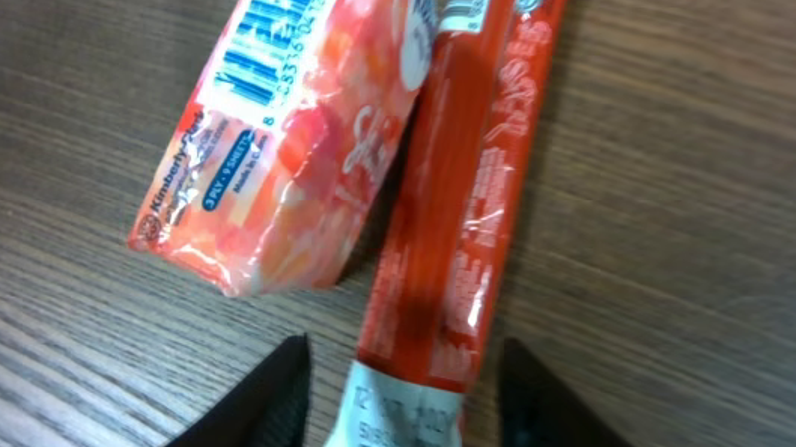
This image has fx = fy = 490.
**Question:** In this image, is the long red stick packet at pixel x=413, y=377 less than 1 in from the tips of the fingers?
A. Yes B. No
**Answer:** A

